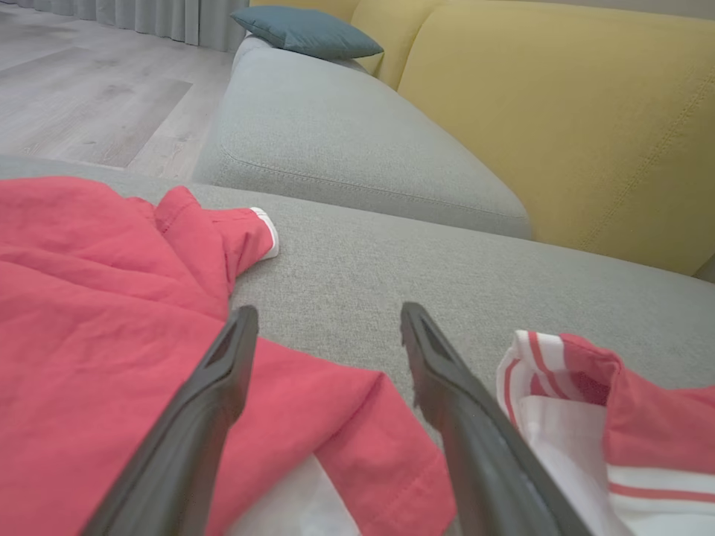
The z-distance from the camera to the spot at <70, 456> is 4 in.
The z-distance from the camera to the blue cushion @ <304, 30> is 54 in.
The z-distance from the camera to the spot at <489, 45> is 37 in.
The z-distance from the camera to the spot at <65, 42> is 78 in.
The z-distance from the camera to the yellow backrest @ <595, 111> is 24 in.
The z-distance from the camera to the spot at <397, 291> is 10 in.
